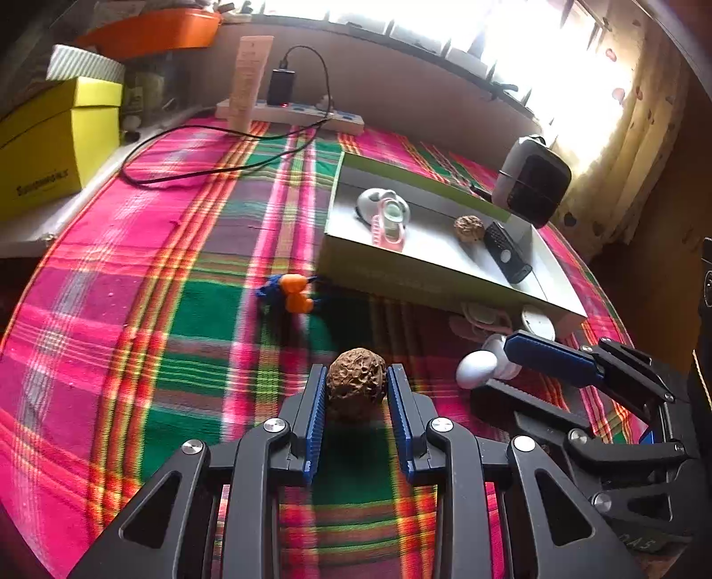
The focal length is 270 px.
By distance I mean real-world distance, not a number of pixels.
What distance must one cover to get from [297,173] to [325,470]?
0.26 m

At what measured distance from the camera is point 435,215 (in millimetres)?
271

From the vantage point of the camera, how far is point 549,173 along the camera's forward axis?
296 mm

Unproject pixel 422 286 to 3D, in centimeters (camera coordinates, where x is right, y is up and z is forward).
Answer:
(4.0, 1.0, 16.4)

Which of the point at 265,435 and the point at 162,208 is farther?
the point at 162,208

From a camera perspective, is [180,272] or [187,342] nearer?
[187,342]

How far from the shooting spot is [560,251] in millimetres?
375

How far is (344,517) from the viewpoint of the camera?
3.52 inches

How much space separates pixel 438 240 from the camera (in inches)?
9.44

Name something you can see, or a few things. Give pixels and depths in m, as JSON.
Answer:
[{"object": "pink-and-green plaid cloth", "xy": [133, 276], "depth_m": 0.128}, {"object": "walnut", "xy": [356, 387], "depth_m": 0.104}]

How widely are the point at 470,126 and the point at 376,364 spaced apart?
0.69m

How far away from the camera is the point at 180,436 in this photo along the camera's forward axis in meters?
0.09

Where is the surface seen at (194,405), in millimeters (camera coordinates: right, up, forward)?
(-72, -46, 101)

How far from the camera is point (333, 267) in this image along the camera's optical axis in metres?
0.15

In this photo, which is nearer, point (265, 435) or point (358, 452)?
point (265, 435)

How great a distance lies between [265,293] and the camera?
13.8cm

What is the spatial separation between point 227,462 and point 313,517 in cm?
5.1

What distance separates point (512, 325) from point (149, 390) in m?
0.22
